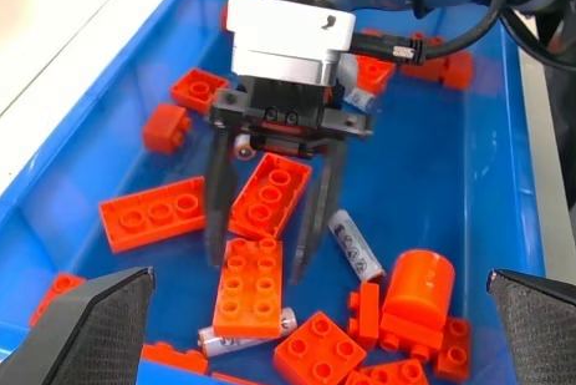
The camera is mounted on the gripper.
Locate a tilted brick and estimate the distance from the camera (centimeters).
(271, 193), 27.6 centimetres
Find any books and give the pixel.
Not visible.
Give the pixel coordinates of the blue bin.
(477, 259)
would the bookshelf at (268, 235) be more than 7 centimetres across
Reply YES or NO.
Not in the image.
Find an orange brick and give the pixel.
(250, 287)
